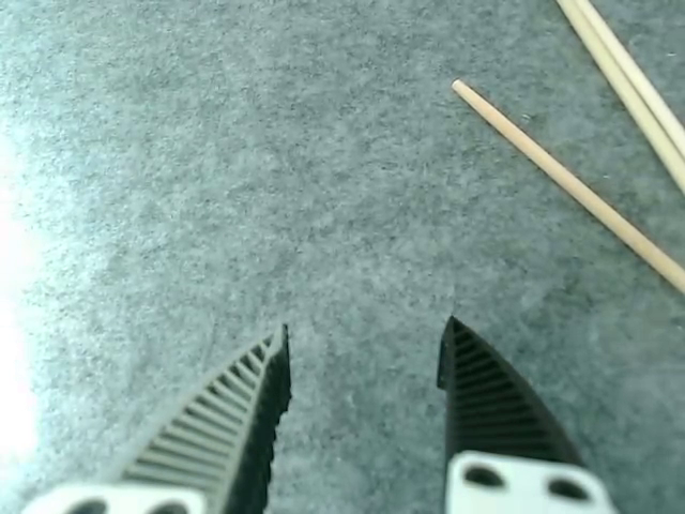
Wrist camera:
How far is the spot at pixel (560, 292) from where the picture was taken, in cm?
That's 15.2 cm.
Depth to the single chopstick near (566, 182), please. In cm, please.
16.3 cm.
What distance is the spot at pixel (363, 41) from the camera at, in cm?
That's 20.5 cm.
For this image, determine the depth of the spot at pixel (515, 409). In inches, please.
That's 3.6 in.
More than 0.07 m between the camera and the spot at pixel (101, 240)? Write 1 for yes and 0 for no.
1
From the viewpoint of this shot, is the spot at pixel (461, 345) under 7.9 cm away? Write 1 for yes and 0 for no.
0
